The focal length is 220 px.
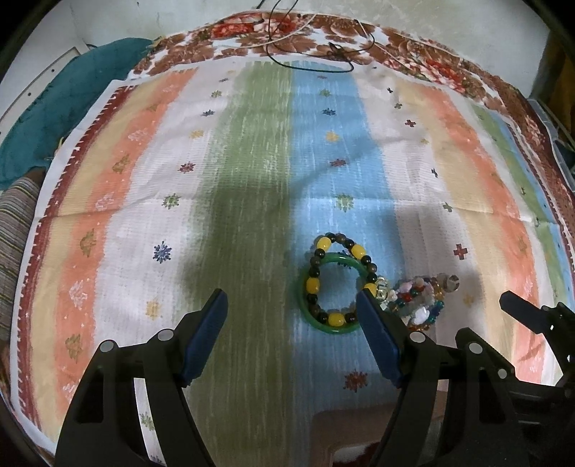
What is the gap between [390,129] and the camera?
291 millimetres

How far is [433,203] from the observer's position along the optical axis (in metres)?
0.232

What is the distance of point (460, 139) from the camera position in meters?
0.308

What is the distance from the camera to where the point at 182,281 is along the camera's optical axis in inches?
7.43

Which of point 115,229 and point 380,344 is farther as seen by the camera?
point 115,229

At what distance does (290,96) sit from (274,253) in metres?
0.272

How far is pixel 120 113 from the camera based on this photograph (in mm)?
319

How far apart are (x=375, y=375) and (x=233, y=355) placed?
0.127 metres

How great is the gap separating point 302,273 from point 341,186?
108mm

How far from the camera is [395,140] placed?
0.276 m

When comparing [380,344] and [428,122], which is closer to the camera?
[380,344]

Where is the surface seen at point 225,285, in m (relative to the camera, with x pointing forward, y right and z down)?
(0.191, -0.059, 0.044)

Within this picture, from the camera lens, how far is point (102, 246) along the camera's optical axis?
195 mm

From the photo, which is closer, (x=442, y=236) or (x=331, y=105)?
(x=442, y=236)

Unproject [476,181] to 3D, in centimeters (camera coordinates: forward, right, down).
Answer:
(25.8, 30.1, -9.0)

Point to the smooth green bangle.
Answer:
[325,327]

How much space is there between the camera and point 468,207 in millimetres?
234

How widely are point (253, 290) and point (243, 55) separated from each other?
54.5cm
